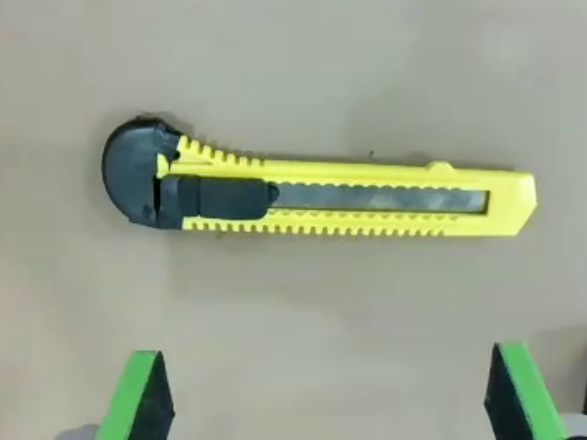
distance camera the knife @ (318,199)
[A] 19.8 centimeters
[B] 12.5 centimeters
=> [A] 19.8 centimeters
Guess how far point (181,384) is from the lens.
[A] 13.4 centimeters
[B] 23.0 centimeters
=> [B] 23.0 centimeters
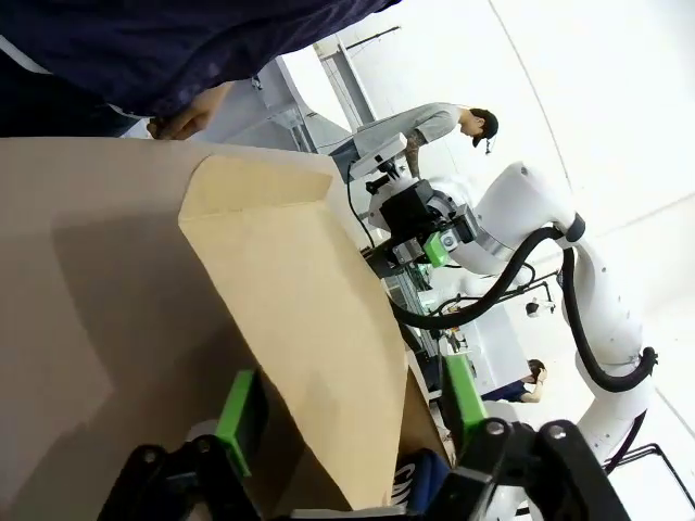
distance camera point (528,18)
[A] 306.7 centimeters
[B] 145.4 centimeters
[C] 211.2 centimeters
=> [A] 306.7 centimeters
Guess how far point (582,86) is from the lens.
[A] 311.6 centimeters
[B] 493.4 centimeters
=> [A] 311.6 centimeters
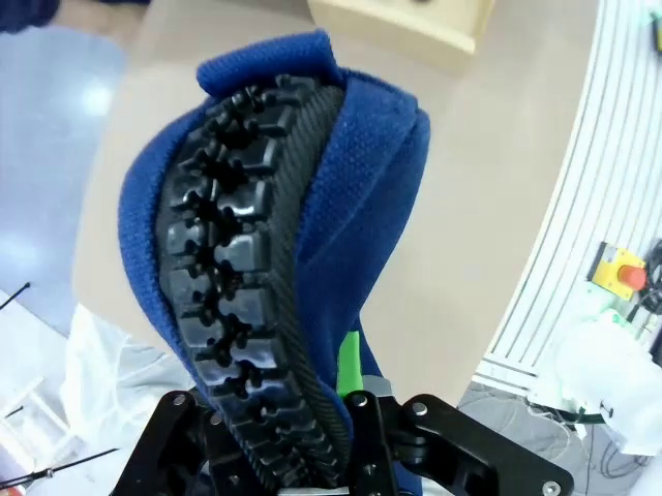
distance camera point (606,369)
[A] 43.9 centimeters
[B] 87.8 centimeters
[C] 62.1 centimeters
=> [A] 43.9 centimeters
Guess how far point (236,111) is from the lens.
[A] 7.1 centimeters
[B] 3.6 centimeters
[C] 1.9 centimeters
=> [A] 7.1 centimeters
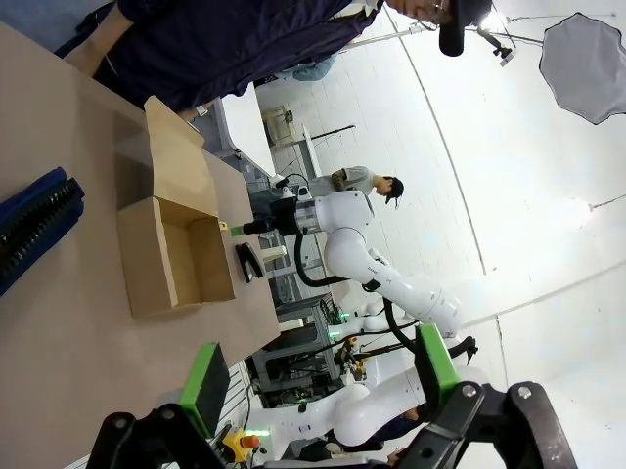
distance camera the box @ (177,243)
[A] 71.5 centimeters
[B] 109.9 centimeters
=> [A] 71.5 centimeters
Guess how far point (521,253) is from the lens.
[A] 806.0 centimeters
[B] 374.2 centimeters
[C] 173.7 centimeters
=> [B] 374.2 centimeters
